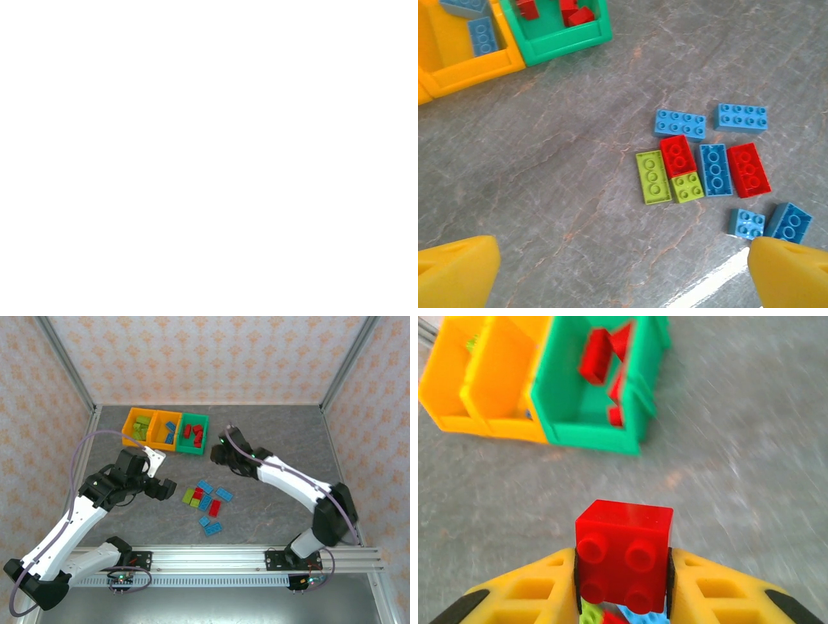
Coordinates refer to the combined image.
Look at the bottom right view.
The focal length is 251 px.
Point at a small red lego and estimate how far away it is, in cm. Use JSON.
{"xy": [624, 553], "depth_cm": 8.1}
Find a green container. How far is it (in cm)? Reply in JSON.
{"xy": [591, 436], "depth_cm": 27.0}
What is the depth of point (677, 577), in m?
0.070
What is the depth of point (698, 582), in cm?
6.8
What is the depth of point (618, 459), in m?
0.299
